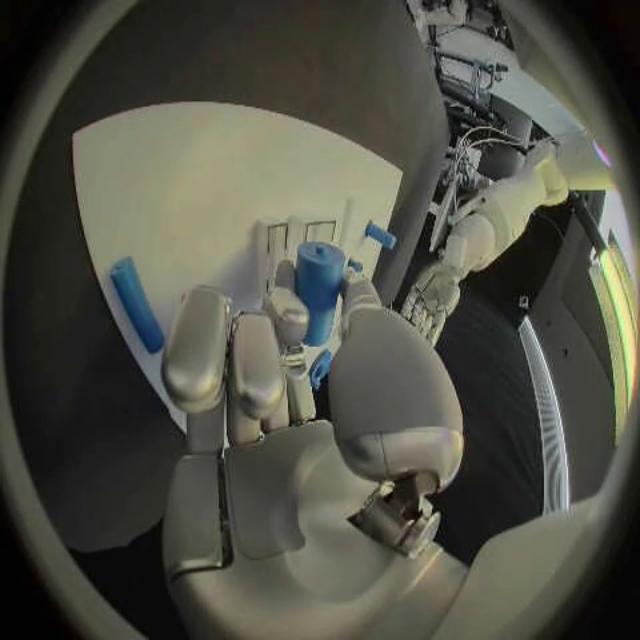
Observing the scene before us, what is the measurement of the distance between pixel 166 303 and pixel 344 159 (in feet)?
0.608

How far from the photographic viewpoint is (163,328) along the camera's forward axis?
101mm

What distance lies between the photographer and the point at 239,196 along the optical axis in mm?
104

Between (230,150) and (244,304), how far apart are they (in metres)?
0.100

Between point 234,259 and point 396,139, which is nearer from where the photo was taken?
point 234,259

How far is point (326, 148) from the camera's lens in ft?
0.432

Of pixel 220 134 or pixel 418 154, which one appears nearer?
pixel 220 134

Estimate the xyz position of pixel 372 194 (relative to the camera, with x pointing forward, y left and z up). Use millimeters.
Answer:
(216, -78, 137)

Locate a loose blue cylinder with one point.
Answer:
(135,303)

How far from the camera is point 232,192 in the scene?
0.326 feet

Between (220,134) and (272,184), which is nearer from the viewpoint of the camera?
(220,134)

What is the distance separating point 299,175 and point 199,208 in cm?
8.1

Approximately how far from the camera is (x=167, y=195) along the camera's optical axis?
70 millimetres

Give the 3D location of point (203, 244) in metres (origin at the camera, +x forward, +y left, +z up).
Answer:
(0.101, 0.073, 0.039)

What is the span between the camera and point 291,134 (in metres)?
0.105

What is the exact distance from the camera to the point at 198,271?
0.107 m

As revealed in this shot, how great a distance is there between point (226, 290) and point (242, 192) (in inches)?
2.39

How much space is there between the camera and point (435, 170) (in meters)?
0.399
